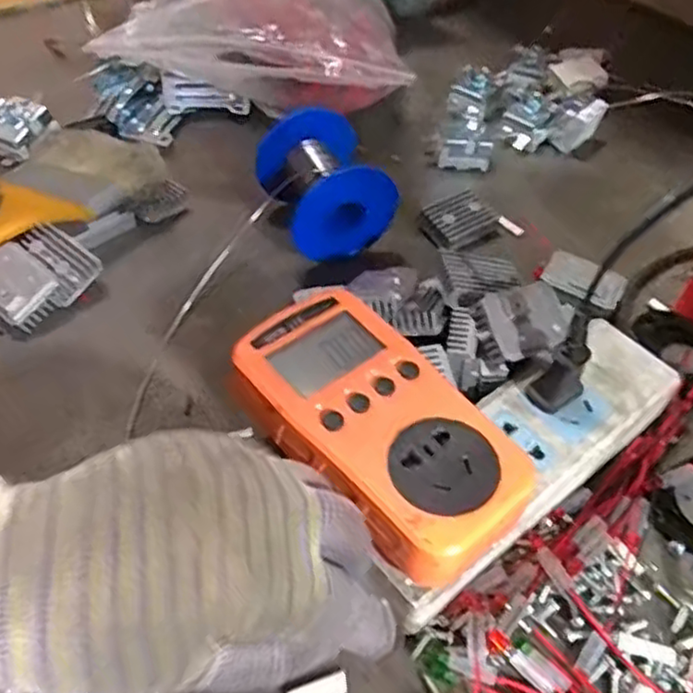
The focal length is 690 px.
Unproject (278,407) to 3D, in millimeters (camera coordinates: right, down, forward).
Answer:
(-27, 24, 272)

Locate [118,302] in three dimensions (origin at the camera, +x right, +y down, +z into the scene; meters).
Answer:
(-0.126, -0.024, 0.382)

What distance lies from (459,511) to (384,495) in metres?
0.027

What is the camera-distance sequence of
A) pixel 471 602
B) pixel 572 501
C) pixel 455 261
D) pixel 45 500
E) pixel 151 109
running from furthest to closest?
pixel 151 109 > pixel 455 261 > pixel 572 501 > pixel 471 602 > pixel 45 500

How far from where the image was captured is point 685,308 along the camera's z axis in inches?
15.77

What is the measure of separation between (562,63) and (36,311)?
1.408ft

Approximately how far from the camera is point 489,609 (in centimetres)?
28.1

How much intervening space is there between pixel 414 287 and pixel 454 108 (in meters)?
0.230

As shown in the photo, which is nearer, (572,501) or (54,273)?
(572,501)

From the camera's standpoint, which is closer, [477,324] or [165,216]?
[477,324]

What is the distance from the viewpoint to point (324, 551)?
22.1 cm

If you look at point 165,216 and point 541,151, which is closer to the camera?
point 165,216

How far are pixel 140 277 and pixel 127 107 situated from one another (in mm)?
163

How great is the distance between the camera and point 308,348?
0.964ft

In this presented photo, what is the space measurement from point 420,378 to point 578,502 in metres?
0.101

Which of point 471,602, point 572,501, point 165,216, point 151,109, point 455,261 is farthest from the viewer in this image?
point 151,109

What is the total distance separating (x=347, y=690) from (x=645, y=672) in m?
0.120

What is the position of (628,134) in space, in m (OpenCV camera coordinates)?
(0.213, -0.160, 0.520)

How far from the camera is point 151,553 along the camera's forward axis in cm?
19.5

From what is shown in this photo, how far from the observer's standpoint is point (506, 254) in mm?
447

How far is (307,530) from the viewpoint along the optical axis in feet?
0.699

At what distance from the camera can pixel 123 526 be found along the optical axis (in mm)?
200

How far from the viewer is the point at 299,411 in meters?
0.270
